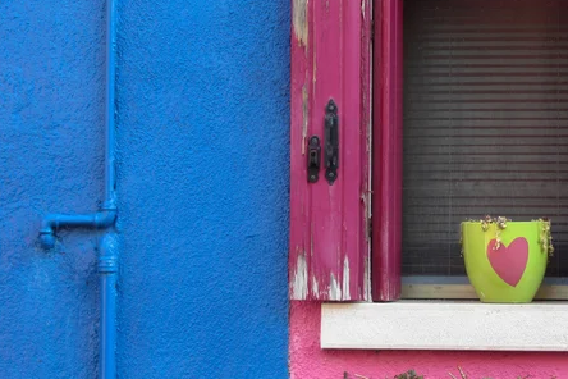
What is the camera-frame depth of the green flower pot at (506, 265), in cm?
455.1
